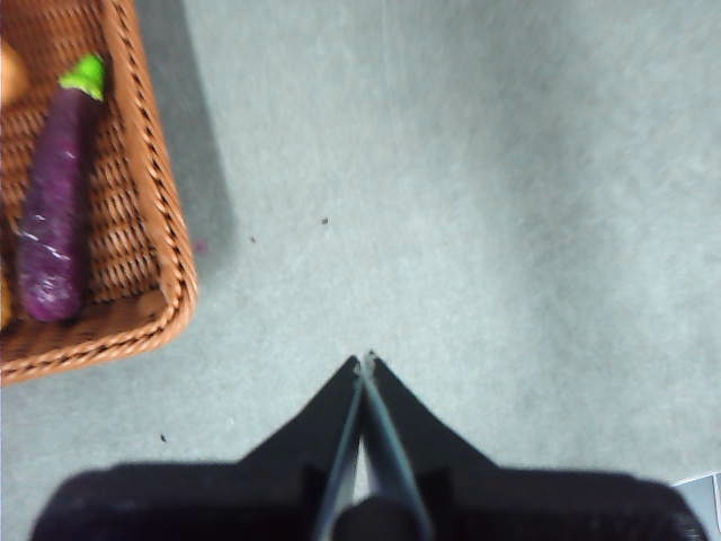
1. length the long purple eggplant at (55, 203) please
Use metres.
I'd say 0.154 m.
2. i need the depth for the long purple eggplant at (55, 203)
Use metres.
The camera is 0.294 m from the long purple eggplant at (55, 203).
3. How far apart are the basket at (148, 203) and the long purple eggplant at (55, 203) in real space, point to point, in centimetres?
Looks like 5.0 cm.
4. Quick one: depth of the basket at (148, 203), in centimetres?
It's roughly 30.1 cm from the lens.
